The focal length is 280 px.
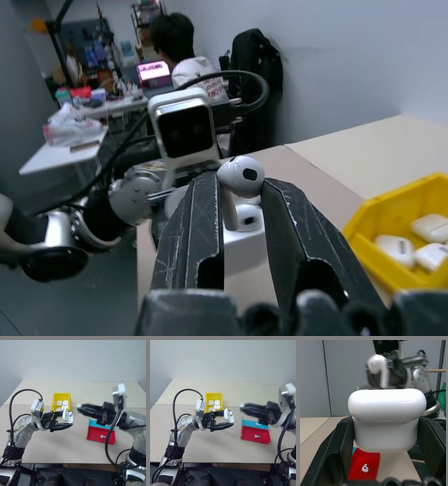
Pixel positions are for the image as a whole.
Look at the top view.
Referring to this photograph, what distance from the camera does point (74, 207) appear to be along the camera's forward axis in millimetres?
310

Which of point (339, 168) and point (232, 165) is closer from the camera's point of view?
point (232, 165)

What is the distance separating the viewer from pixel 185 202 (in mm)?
75

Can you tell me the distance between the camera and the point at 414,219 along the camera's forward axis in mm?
379

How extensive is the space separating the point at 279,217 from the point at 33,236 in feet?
1.01

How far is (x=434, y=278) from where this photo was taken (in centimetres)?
26.2

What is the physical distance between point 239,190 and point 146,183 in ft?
0.66

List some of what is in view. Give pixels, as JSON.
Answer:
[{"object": "seated person", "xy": [175, 52]}]

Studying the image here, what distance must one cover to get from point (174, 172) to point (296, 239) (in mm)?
162

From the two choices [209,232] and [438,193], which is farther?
[438,193]

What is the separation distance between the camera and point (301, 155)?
25.76 inches

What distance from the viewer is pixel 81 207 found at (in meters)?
0.30

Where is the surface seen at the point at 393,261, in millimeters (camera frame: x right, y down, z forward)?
(185, 101, 291)

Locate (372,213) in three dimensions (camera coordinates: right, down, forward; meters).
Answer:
(0.195, 0.060, 0.351)

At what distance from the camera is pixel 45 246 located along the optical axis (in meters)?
0.29

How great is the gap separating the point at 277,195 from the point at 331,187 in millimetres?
469

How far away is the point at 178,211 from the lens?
0.07 meters

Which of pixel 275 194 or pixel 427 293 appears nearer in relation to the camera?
pixel 427 293
